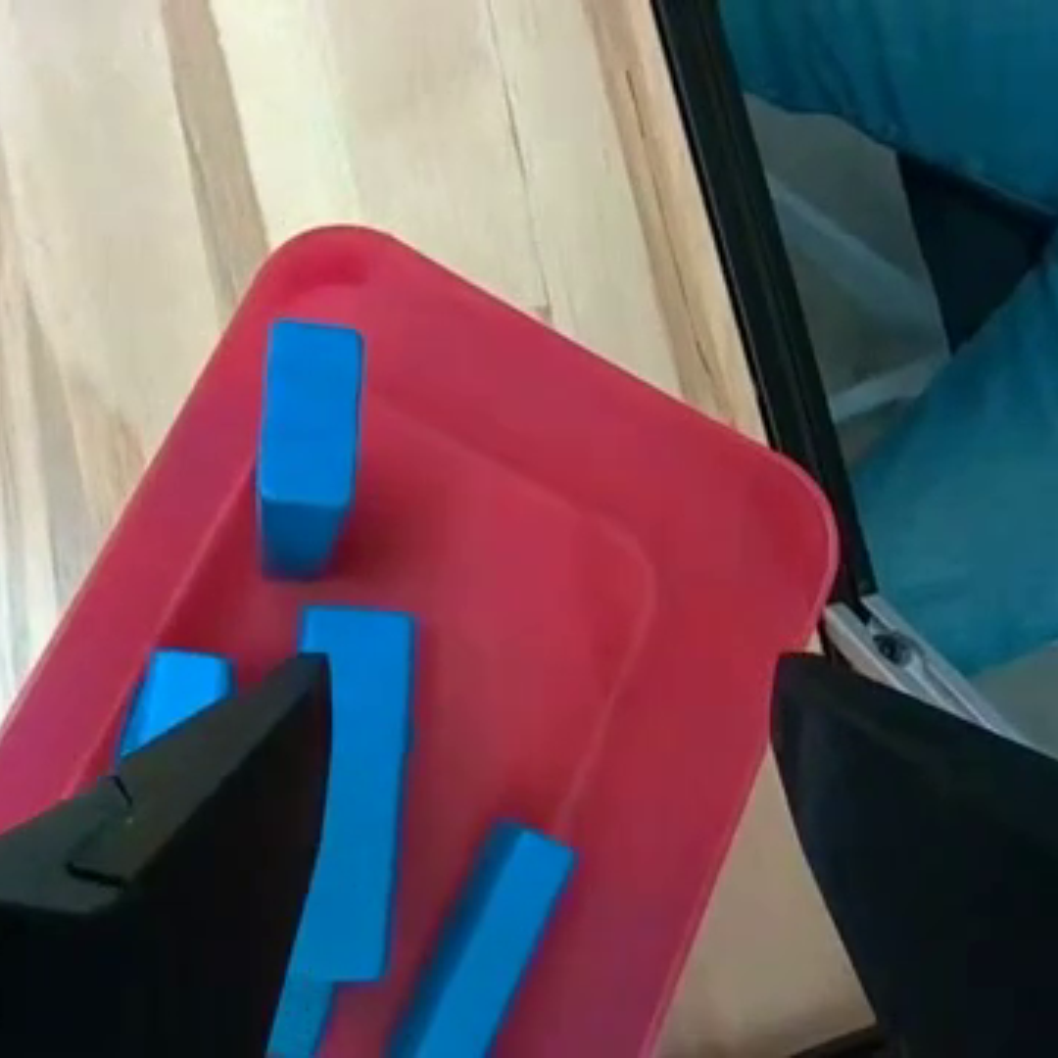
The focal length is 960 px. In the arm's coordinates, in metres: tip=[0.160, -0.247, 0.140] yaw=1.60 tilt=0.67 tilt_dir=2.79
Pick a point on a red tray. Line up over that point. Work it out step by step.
Red tray: pixel (689, 530)
Going straight down, the gripper lands at: (385, 745)
Offset right in the picture ≈ 0.073 m
Offset up in the picture ≈ 0.051 m
Picture right, in the arm's axes = (cos(yaw), sin(yaw)) = (cos(1.60), sin(1.60)) = (-0.029, 1.000)
Picture up, in the arm's axes = (-sin(yaw), cos(yaw)) = (-1.000, -0.029)
Move = offset right * picture right + offset up * picture up = 0.073 * (-0.029, 1.000) + 0.051 * (-1.000, -0.029) = (-0.053, 0.072) m
New position = tip + move = (0.160, -0.247) + (-0.053, 0.072) = (0.107, -0.175) m
Distance to move = sqrt((-0.053)^2 + 0.072^2) = 0.089 m
Already lined up (within 0.02 m)? 0.089 >= 0.02, so no
